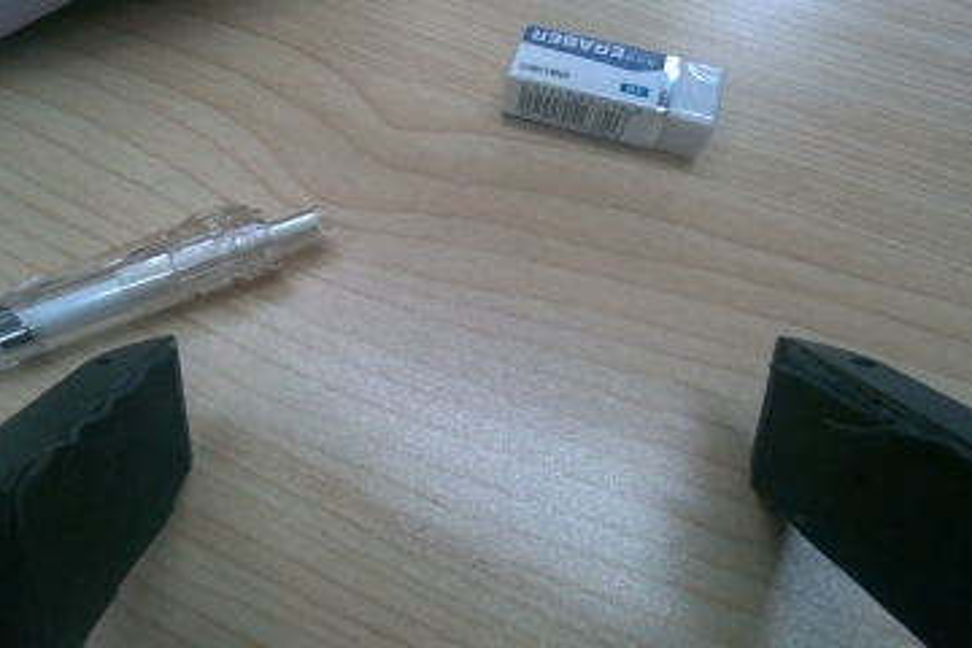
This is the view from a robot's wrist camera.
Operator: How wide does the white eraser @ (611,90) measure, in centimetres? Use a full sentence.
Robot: The white eraser @ (611,90) is roughly 1.9cm across.
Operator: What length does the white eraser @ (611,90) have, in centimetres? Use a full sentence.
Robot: Lengthwise, the white eraser @ (611,90) comes in at around 4.3cm.
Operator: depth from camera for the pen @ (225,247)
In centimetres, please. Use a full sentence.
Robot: From the lens, the pen @ (225,247) is about 10.6cm away.
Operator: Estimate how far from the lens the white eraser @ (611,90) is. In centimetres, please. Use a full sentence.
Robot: In camera coordinates, the white eraser @ (611,90) has a depth of 12.0cm.
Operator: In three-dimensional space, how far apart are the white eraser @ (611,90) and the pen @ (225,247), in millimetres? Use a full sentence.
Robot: The white eraser @ (611,90) and the pen @ (225,247) are 83mm apart.
